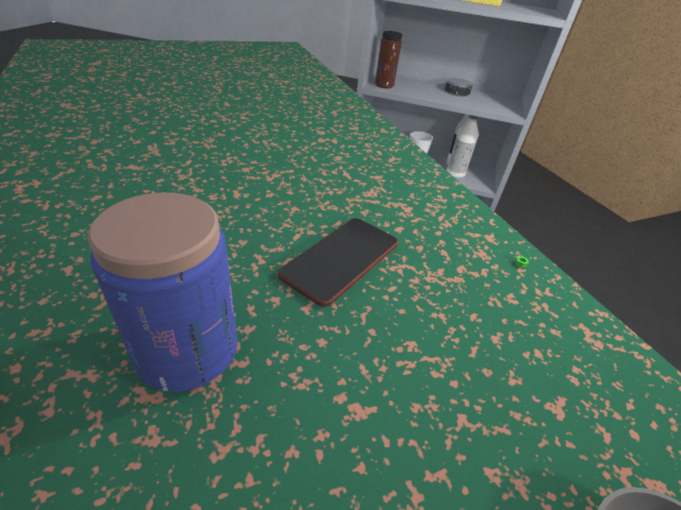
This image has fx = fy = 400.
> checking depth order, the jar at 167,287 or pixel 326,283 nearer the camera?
the jar at 167,287
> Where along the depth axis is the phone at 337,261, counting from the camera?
about 0.444 m
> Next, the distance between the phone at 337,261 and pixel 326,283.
about 0.037 m
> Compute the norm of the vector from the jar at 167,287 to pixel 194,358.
about 0.076 m
